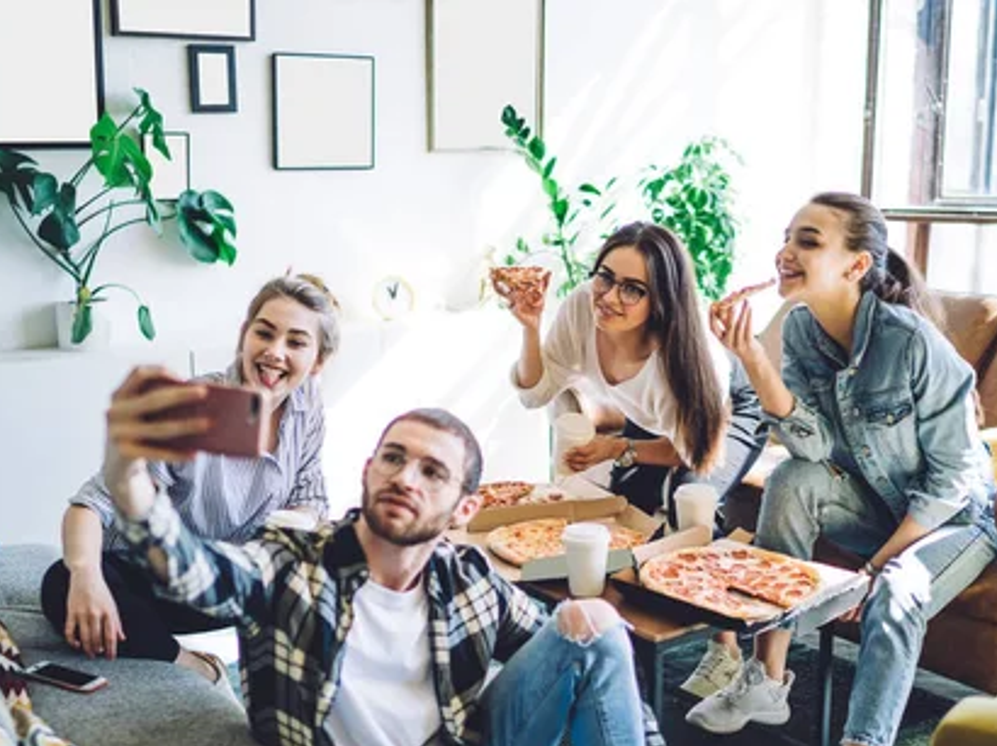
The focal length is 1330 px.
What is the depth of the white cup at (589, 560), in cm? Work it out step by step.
Edges: (586, 521), (586, 598)
True size across the line of sight ≈ 13.6 cm
Size in pixels = 598 - 521 = 77 px
Distance = focal length · true size / size in pixels = 1330 · 13.6 / 77 = 234.9 cm
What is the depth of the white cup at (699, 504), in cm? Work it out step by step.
Edges: (696, 483), (696, 527)
True size across the line of sight ≈ 8.7 cm
Size in pixels = 527 - 483 = 44 px
Distance = focal length · true size / size in pixels = 1330 · 8.7 / 44 = 263.0 cm
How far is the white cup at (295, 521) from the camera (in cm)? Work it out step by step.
Edges: (266, 517), (318, 521)
True size across the line of sight ≈ 9.5 cm
Size in pixels = √((318 - 266)² + (521 - 517)²) = 52 px
Distance = focal length · true size / size in pixels = 1330 · 9.5 / 52 = 243.0 cm
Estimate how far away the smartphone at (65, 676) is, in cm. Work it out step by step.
Edges: (26, 667), (102, 689)
True size across the line of sight ≈ 12.6 cm
Size in pixels = √((102 - 26)² + (689 - 667)²) = 79 px
Distance = focal length · true size / size in pixels = 1330 · 12.6 / 79 = 212.1 cm
